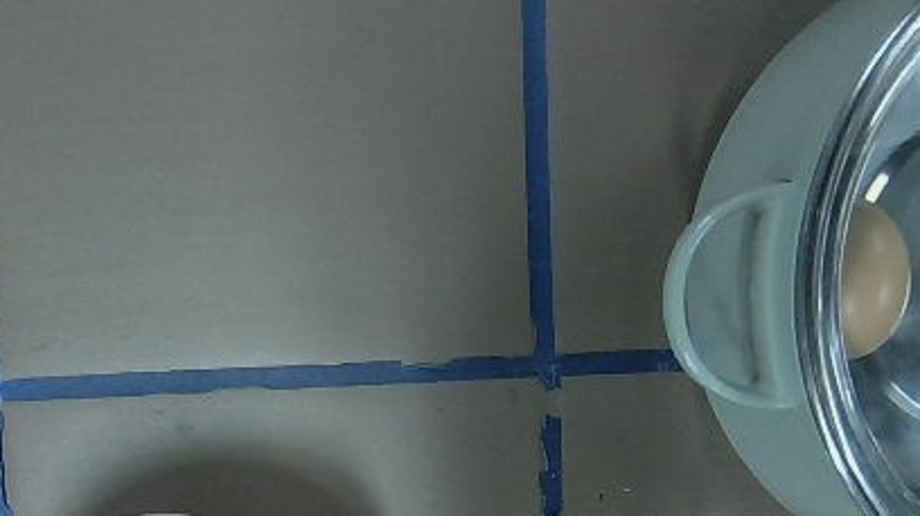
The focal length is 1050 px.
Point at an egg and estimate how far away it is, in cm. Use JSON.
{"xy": [878, 255], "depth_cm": 37.7}
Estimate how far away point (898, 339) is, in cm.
41.6
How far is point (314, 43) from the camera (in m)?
0.432
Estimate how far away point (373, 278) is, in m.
0.446
